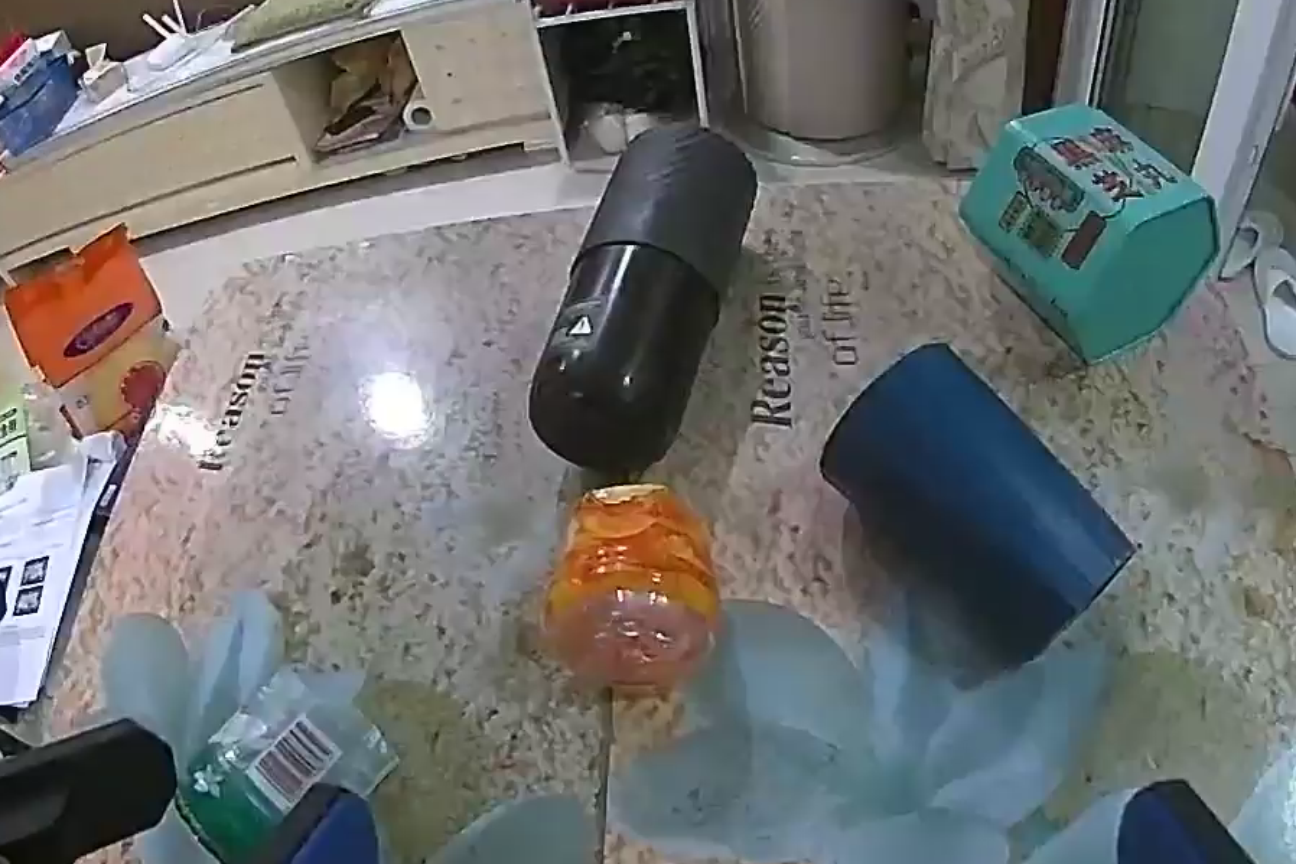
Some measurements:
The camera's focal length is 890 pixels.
Does moving the blue cup to the image centre require increasing its x-coordinate?

no

The teal box near (1093, 227) would fall on which page of a book spread, left or right, if the image is printed mirrored?

left

Taking x to grow rightward, would the offset dx = x_object - x_centre for the blue cup be positive or negative?

positive

